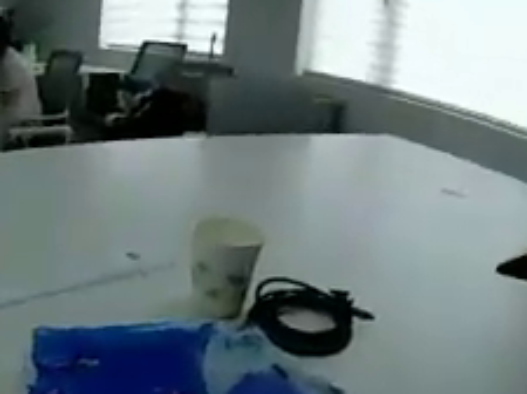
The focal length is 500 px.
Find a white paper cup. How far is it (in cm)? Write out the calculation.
Pixel: (218, 263)
Edge pixels: (193, 268), (254, 268)
Span in pixels = 254 - 193 = 61 px
Physical span ≈ 5.8 cm
Depth = focal length * physical span / span in pixels = 500 * 5.8 / 61 = 47.5 cm
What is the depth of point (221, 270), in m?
0.470
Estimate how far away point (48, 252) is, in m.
0.564
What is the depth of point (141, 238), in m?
0.615
